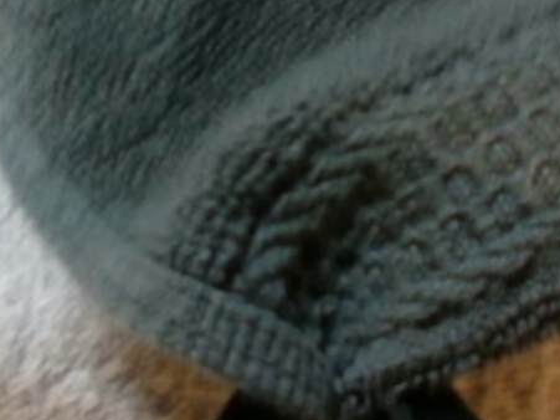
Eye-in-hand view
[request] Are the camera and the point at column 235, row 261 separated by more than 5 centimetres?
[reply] yes
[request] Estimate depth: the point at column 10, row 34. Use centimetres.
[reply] approximately 14.0 centimetres
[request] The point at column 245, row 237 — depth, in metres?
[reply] approximately 0.124 metres
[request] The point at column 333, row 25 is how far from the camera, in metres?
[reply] approximately 0.133 metres
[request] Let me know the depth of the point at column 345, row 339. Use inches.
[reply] approximately 4.3 inches
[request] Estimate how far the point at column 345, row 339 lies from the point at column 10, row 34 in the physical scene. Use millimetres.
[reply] approximately 83 millimetres
